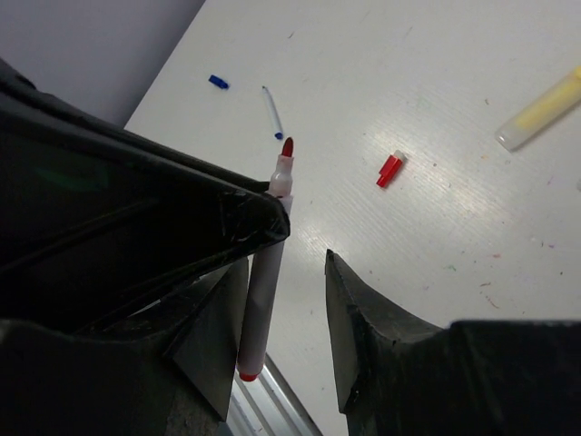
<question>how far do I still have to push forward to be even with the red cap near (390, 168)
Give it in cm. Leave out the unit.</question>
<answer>19.4</answer>
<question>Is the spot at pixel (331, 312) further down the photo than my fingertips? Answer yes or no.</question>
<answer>yes</answer>
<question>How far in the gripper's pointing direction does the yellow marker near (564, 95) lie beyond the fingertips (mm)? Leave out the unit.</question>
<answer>193</answer>
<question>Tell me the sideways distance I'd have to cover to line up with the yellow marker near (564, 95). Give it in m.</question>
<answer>right by 0.233</answer>
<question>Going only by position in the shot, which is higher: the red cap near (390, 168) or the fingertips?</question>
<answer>the red cap near (390, 168)</answer>
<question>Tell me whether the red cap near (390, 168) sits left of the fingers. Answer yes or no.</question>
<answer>no</answer>
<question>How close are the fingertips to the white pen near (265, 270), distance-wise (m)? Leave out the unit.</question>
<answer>0.035</answer>
